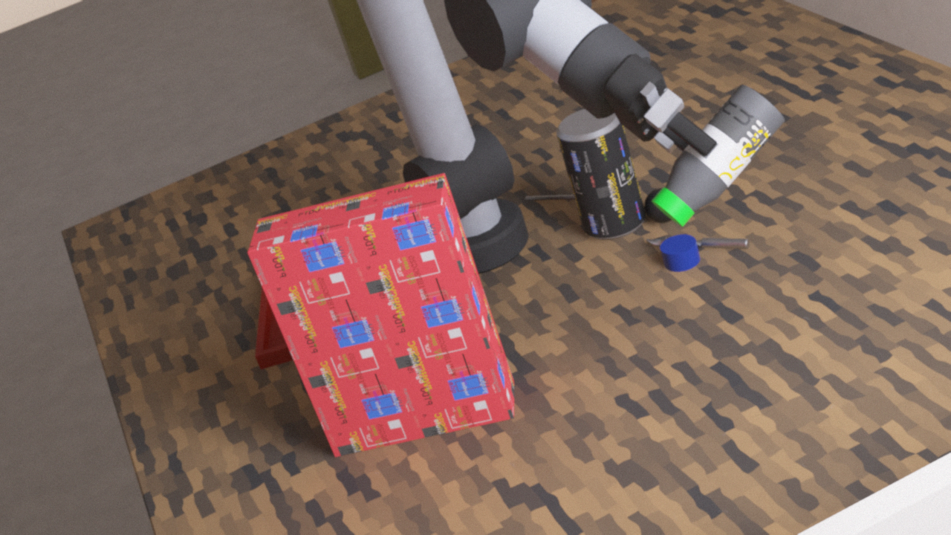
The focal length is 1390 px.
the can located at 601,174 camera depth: 4 feet
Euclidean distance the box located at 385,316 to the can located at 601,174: 1 foot
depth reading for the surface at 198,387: 5 feet
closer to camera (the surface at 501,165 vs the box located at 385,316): the box located at 385,316
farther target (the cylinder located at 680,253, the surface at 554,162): the surface at 554,162
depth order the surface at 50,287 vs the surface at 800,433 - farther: the surface at 50,287
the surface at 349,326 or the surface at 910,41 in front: the surface at 349,326
